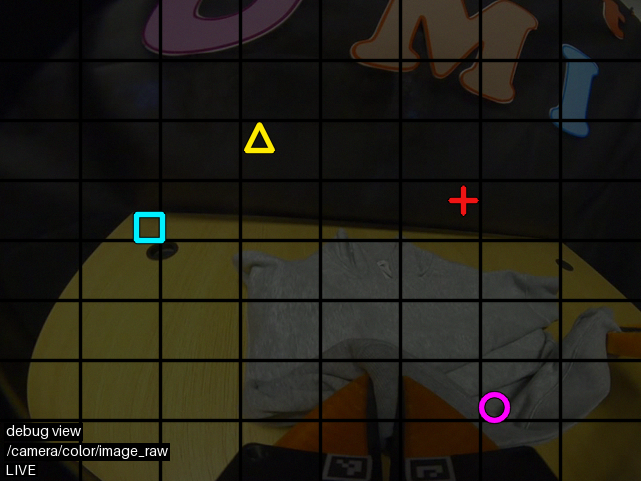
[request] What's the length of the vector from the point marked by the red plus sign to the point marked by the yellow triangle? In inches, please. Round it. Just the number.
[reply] 15
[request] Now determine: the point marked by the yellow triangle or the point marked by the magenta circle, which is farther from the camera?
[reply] point marked by the yellow triangle
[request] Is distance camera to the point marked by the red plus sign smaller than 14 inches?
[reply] nope
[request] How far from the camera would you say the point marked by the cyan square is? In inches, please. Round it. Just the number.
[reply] 17
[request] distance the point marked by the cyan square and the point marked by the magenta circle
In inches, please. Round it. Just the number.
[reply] 22
